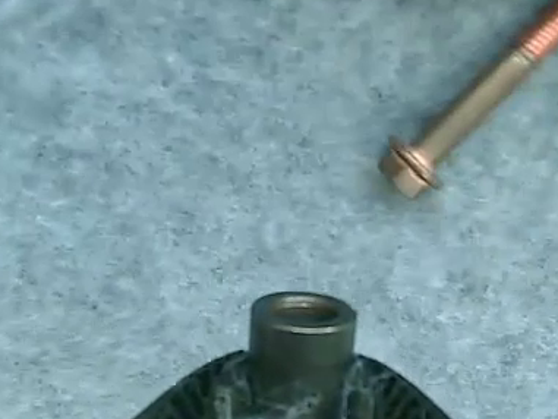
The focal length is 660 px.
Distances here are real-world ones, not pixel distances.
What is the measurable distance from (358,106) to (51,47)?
0.09 m

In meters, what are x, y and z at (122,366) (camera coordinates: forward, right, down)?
(0.222, -0.052, 0.052)

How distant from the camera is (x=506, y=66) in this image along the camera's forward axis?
0.17 metres

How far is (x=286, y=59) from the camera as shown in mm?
185

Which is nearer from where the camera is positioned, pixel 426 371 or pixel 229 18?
pixel 229 18

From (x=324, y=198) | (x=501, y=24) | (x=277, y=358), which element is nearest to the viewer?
(x=277, y=358)

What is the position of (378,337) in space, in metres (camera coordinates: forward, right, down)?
(0.209, 0.032, 0.041)

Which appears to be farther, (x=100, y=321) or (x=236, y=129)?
(x=100, y=321)

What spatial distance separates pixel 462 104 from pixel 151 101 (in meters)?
0.09

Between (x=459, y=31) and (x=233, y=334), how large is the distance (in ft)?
0.38

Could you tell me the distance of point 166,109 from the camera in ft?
0.63

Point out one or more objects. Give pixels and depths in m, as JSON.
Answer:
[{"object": "dark sleeve", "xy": [303, 330], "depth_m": 0.105}, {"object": "copper bolt", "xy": [494, 82], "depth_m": 0.172}]

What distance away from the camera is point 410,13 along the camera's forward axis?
177 millimetres

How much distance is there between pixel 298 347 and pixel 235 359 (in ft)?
0.06

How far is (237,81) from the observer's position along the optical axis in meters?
0.19

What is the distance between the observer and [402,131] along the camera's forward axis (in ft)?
0.61

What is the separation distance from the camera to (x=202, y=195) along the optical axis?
0.20 m

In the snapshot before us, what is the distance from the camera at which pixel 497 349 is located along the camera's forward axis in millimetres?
206
